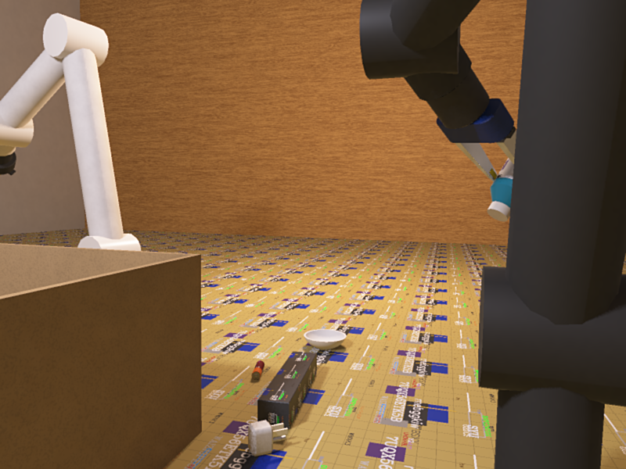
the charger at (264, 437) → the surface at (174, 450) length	0.101 meters
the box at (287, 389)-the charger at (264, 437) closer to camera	the charger
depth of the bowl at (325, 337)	0.940 meters
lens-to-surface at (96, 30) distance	1.041 meters
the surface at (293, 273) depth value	1.776 meters
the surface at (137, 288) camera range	0.444 meters
